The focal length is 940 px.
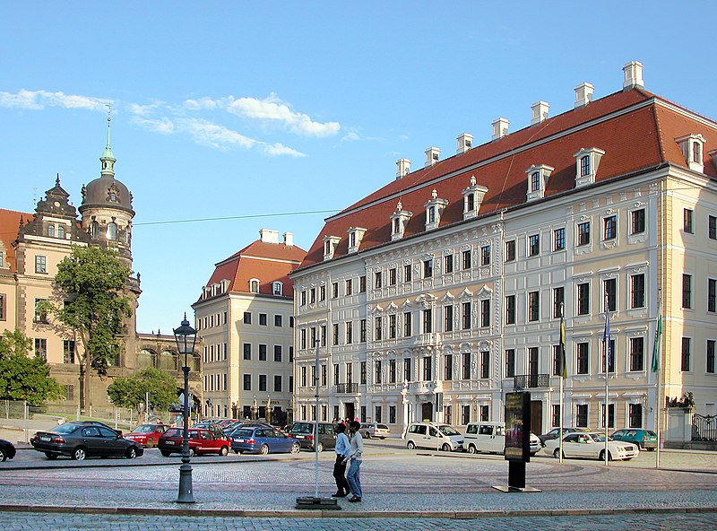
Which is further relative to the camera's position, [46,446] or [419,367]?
[419,367]

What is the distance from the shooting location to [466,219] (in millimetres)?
63812

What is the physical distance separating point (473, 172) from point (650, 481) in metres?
40.4

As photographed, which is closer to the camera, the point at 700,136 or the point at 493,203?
the point at 700,136

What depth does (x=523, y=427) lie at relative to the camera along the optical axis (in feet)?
77.7

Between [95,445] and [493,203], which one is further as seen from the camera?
[493,203]

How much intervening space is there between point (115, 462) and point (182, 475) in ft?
57.9

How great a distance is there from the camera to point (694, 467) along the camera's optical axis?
35781 millimetres

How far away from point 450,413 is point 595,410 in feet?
47.0

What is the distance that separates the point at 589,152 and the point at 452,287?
1573cm

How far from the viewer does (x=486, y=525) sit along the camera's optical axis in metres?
17.0

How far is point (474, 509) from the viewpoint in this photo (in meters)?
19.1

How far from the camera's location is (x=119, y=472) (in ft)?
99.3

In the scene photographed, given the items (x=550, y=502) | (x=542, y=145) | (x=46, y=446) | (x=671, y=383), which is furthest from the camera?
(x=542, y=145)

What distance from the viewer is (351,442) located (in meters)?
20.7

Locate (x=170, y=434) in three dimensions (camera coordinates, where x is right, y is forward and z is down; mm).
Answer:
(-8472, 42406, 7622)

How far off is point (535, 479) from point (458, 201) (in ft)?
129

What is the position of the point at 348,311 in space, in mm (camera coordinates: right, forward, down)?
(-868, 79188, 3889)

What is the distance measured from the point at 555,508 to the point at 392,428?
5243 cm

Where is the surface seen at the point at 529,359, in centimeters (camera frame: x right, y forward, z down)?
(1072, 5903, 588)

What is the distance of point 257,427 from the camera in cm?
4756

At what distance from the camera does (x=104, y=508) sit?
18.0 metres

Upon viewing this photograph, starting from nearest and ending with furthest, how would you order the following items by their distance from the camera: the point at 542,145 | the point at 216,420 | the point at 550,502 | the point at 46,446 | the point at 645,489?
1. the point at 550,502
2. the point at 645,489
3. the point at 46,446
4. the point at 542,145
5. the point at 216,420
